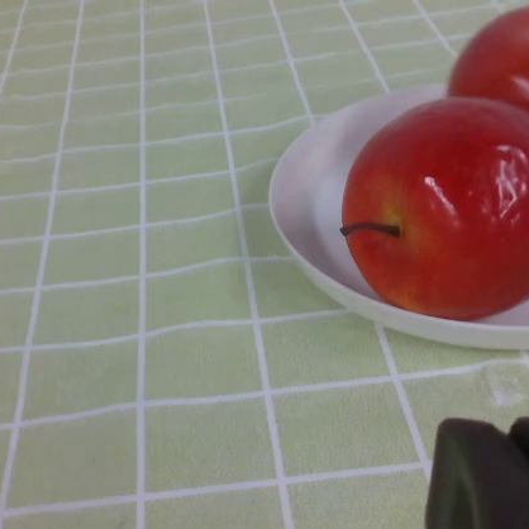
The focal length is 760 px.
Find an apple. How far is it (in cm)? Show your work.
Pixel: (463, 209)
Edge pixels: (436, 315), (490, 101)
Size in pixels = √((490 - 436)² + (315 - 101)²) = 221 px
Real size ≈ 7.7 cm
Depth = focal length · real size / size in pixels = 760 · 7.7 / 221 = 26.5 cm
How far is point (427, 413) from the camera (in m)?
0.271
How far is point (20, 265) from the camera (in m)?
0.371
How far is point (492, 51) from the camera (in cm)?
31.2
